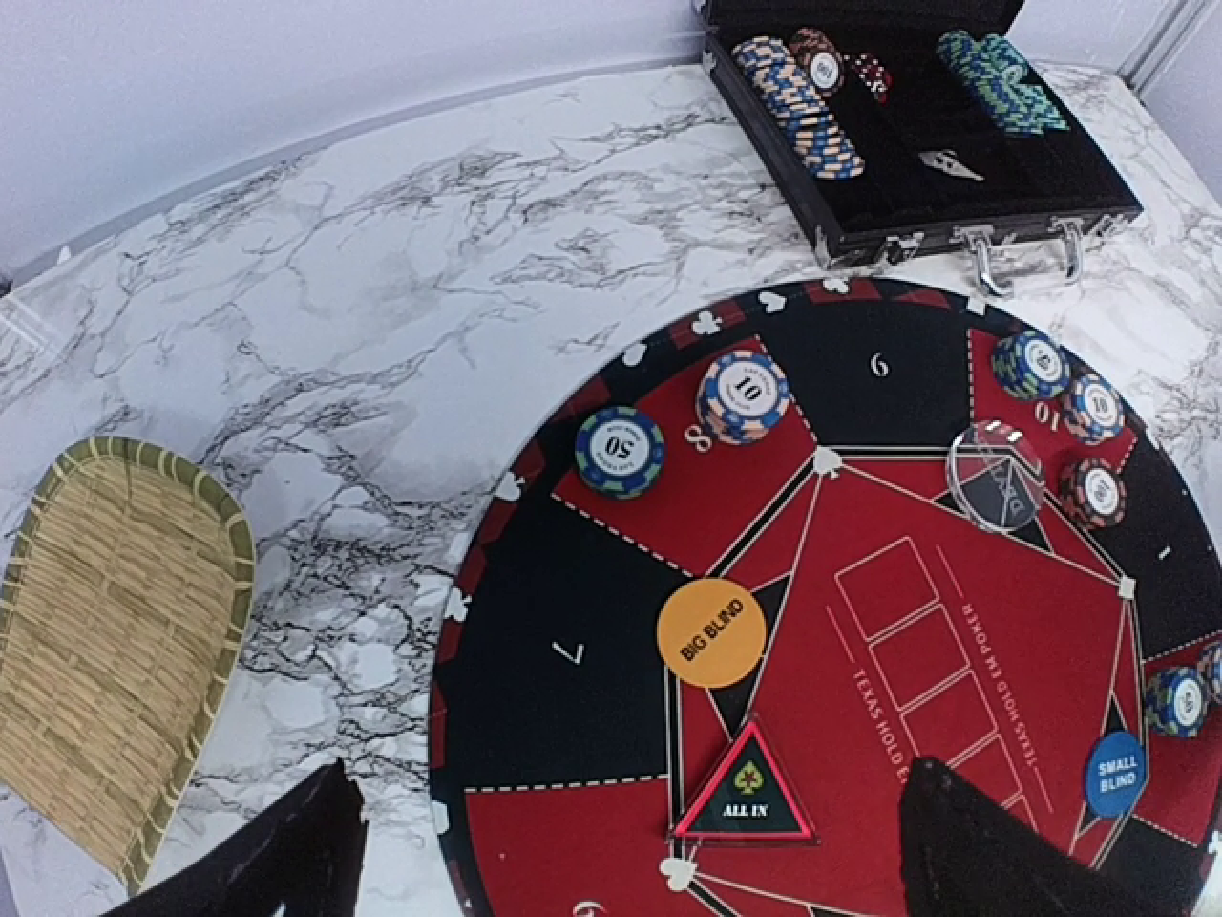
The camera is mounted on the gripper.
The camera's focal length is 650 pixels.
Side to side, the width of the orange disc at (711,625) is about 0.05m.
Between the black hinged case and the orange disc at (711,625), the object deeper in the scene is the black hinged case.
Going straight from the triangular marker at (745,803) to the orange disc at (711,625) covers 0.08m.
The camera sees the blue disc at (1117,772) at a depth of 0.25m.
